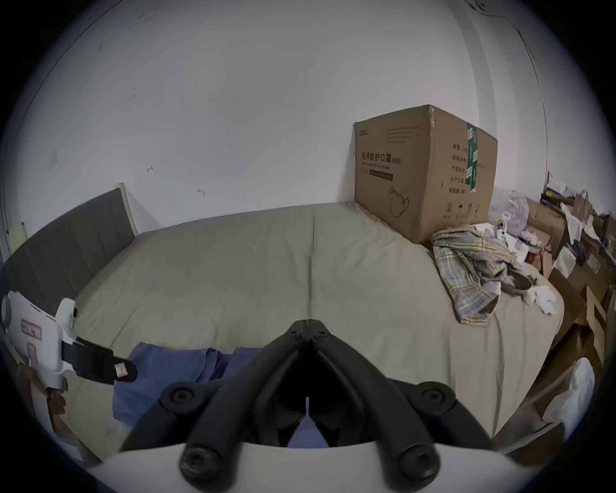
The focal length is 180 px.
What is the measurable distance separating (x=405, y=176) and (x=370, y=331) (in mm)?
580

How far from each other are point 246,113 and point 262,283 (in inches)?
35.04

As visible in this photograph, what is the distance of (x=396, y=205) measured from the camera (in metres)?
0.698

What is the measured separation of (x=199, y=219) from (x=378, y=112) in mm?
1282

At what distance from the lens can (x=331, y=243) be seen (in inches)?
24.29

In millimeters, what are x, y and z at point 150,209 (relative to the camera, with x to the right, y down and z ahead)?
(-1006, -238, 866)

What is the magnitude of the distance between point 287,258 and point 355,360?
18.93 inches

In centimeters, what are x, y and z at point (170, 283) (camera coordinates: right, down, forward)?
(-41.1, 10.9, 43.9)

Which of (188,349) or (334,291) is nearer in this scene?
(188,349)

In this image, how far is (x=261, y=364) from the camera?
0.216 feet

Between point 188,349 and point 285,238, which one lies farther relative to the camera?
point 285,238

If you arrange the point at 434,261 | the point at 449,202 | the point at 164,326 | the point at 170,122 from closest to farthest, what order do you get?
the point at 164,326, the point at 434,261, the point at 449,202, the point at 170,122

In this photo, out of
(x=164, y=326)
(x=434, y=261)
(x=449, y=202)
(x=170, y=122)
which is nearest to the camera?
(x=164, y=326)

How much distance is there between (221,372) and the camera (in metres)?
0.224

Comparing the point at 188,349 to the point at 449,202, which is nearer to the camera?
the point at 188,349

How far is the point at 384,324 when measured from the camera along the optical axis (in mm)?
316

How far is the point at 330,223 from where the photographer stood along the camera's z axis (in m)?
0.779

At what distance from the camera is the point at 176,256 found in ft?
1.908

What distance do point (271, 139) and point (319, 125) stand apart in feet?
0.909

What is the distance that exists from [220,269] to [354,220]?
0.588 metres

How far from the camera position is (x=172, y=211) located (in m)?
0.915

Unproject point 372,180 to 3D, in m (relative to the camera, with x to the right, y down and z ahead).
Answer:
(0.331, -0.342, 0.859)

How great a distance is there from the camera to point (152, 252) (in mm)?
634
